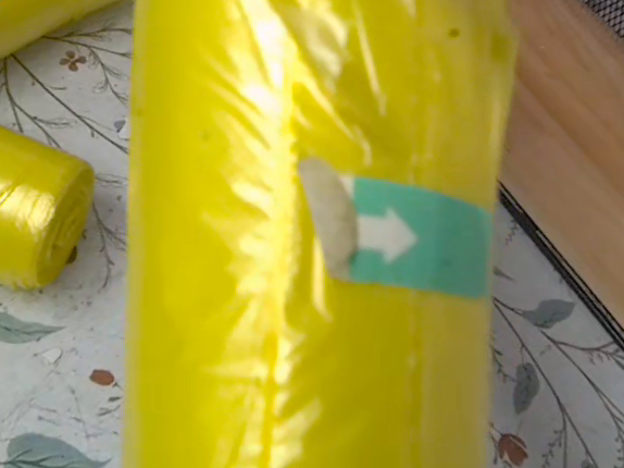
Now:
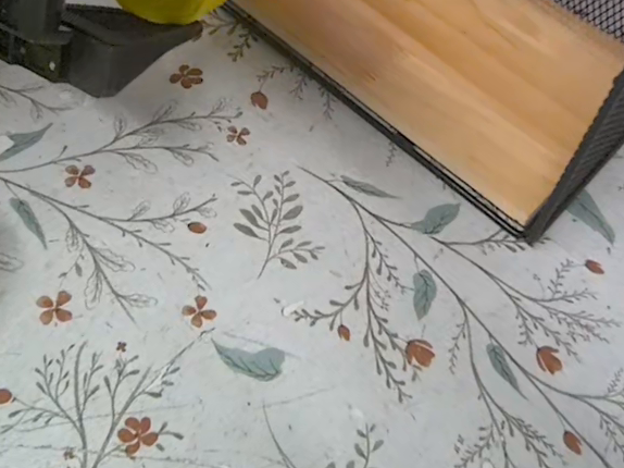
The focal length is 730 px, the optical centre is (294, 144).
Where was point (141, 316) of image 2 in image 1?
hidden
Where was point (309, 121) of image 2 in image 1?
hidden
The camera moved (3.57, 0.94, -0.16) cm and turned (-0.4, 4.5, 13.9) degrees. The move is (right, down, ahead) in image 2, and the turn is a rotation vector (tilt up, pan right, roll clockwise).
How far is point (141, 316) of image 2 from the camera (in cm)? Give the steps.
Same point in image 1: hidden, so can't triangulate
Depth: about 28.3 cm
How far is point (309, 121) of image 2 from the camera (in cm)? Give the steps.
Same point in image 1: hidden, so can't triangulate
Depth: about 36.6 cm
